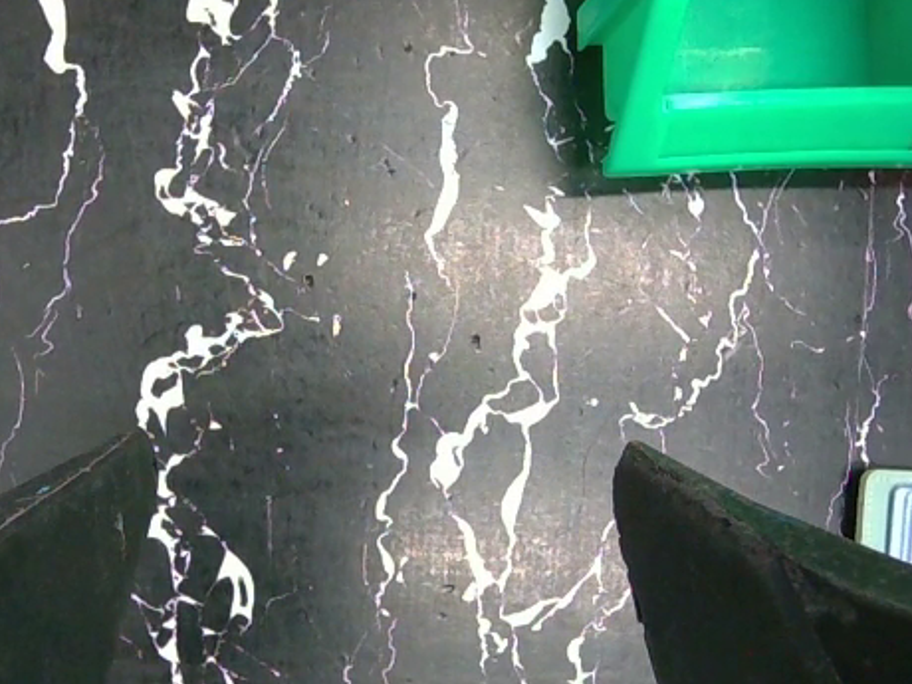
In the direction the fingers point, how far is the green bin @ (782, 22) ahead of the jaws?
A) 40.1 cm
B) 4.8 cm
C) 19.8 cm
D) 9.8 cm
C

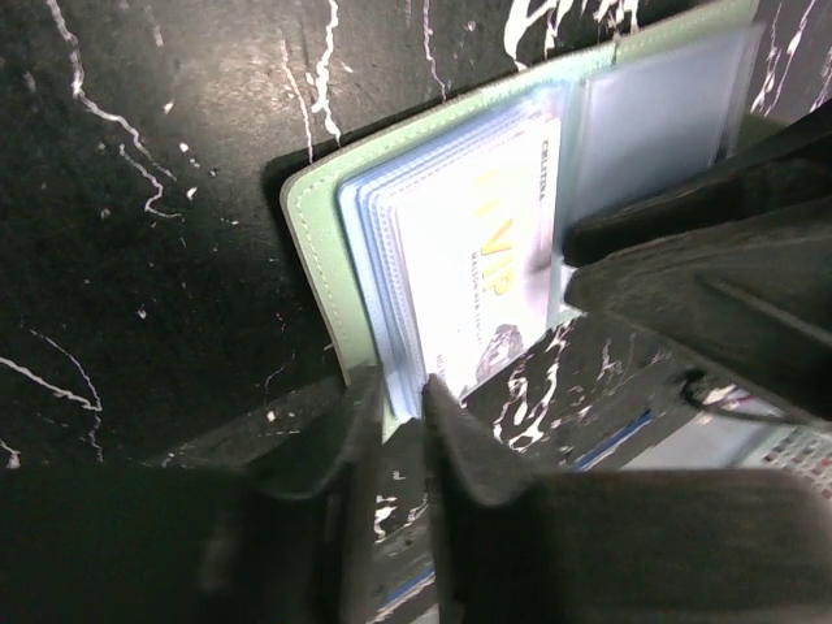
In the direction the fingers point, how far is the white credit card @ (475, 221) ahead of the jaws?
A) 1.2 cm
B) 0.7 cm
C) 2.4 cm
C

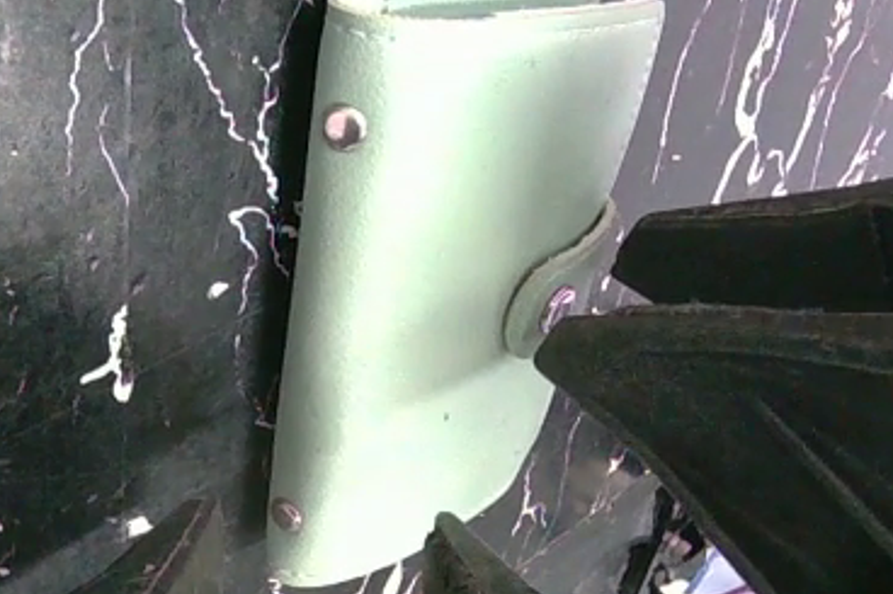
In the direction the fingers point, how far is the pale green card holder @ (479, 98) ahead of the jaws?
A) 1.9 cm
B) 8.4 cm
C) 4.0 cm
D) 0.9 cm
C

